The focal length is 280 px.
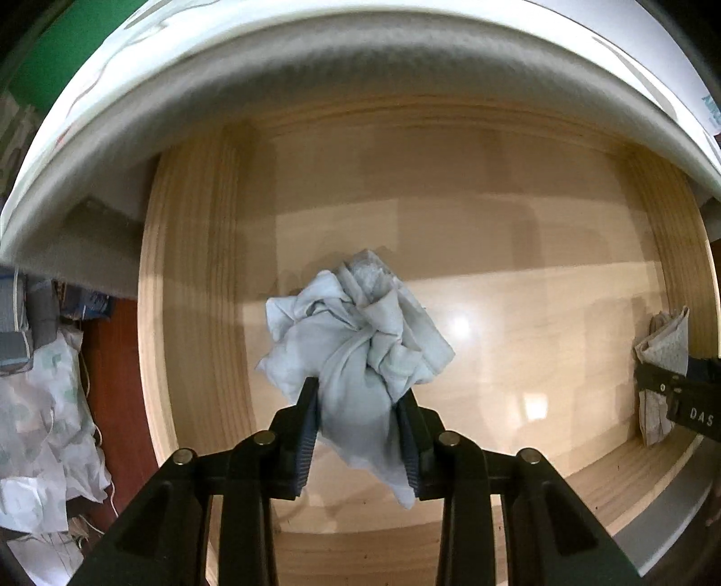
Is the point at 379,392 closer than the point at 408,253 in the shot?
Yes

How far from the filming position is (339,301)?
12.5 cm

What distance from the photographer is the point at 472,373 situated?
156 millimetres

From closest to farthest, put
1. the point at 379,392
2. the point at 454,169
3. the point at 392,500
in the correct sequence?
the point at 379,392 < the point at 392,500 < the point at 454,169

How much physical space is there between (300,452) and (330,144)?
0.638 feet

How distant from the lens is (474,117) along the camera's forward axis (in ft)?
0.544

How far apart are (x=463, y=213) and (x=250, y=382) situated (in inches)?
6.94

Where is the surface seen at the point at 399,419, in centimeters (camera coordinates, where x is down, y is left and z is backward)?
(4.1, -1.7, -9.8)

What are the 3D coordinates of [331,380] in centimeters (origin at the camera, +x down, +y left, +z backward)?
(2.8, 1.0, -10.7)

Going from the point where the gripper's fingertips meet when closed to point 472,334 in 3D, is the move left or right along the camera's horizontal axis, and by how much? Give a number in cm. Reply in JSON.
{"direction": "right", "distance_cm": 7.1}

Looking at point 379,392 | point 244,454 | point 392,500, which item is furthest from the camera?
point 392,500

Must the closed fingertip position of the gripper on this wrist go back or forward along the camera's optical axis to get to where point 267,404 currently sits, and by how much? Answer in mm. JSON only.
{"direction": "forward", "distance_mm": 27}

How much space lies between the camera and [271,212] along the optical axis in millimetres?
174

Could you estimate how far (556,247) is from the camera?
0.163 m

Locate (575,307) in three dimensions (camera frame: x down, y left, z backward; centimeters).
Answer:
(-0.2, -16.2, -15.7)

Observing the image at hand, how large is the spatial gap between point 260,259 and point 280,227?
0.025 meters

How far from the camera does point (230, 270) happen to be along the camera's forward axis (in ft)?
0.548

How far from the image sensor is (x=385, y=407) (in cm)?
10.1

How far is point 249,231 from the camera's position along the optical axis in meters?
0.173

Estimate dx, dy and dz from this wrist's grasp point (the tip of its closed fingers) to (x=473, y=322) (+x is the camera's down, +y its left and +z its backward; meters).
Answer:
(-0.027, -0.073, -0.030)

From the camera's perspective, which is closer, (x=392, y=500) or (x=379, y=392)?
(x=379, y=392)

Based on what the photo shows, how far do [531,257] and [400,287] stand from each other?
0.114 meters

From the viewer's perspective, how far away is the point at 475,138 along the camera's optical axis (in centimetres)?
17.4

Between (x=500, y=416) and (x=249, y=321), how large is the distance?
0.562ft

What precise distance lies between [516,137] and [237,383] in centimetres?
28.5

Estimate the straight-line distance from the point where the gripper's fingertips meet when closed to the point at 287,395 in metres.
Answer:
0.036

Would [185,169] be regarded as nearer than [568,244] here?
Yes
